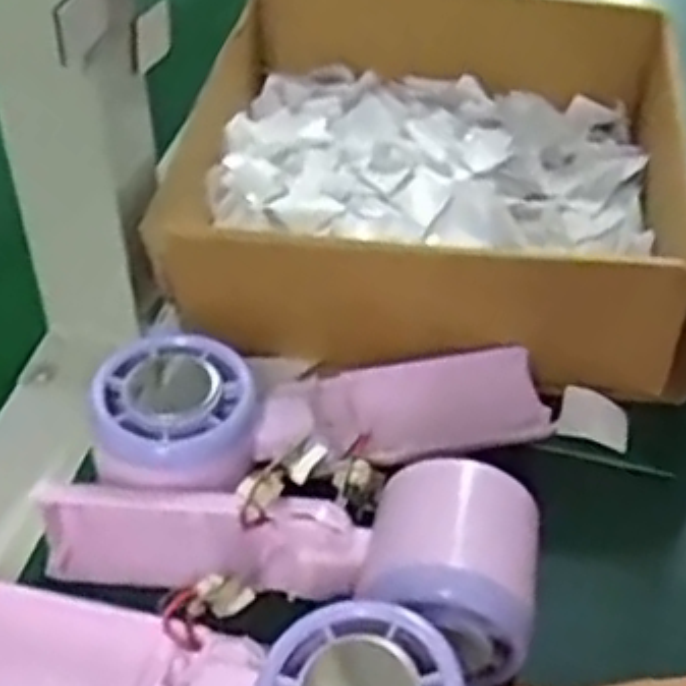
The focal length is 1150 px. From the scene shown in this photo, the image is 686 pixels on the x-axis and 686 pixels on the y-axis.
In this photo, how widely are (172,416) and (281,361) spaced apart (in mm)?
88

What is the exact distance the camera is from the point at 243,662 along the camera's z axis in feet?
1.110

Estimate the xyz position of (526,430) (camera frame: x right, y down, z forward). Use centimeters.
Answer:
(6.8, 3.2, 42.3)

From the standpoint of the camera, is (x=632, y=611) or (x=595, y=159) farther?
(x=595, y=159)

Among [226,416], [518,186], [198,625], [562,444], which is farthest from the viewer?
[518,186]

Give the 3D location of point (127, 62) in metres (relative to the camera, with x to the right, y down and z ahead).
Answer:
(-0.077, -0.101, 0.418)

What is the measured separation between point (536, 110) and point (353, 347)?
0.189 metres

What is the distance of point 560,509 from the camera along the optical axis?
0.425m

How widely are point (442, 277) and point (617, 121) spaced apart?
0.631 feet

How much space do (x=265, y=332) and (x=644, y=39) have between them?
0.803 feet

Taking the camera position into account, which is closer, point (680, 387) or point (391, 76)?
point (680, 387)

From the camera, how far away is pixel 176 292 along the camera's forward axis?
0.457m

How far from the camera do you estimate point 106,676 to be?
0.355 m

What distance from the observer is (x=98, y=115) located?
405 mm

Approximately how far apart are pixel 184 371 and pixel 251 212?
11.7 centimetres

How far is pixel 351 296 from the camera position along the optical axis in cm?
43.8

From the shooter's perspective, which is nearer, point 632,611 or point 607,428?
point 632,611

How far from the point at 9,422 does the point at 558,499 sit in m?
0.215

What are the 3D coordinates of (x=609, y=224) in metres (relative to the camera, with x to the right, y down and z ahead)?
(0.121, -0.054, 0.513)

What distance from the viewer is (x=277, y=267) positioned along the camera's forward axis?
43.1 centimetres

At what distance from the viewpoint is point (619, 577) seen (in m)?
0.406

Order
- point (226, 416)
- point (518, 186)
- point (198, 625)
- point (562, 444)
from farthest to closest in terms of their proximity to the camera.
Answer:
point (518, 186) > point (562, 444) > point (226, 416) > point (198, 625)

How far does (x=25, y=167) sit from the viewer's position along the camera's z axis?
1.409ft
